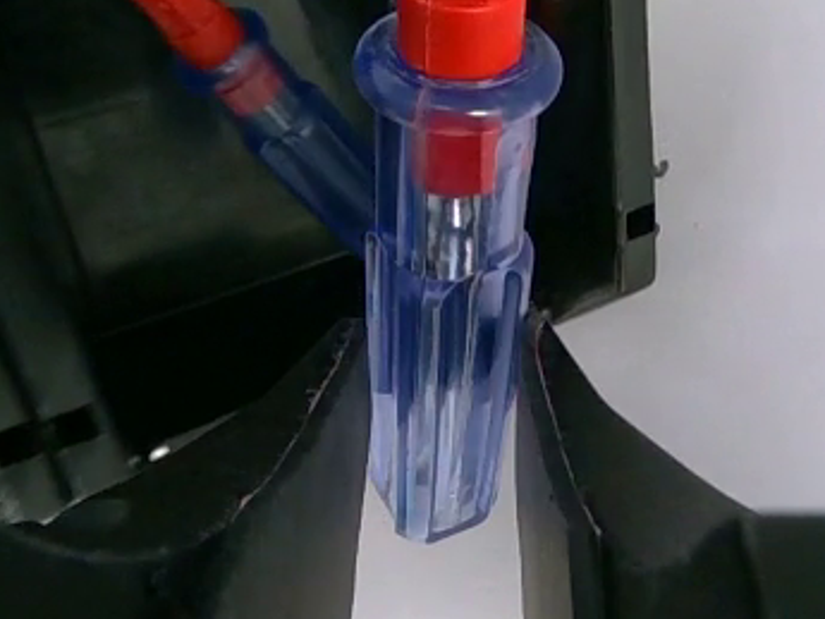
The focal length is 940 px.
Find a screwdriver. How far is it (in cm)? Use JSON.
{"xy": [460, 77], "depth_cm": 10.0}
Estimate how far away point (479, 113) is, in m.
0.101
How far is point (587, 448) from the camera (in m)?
0.092
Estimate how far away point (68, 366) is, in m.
0.147
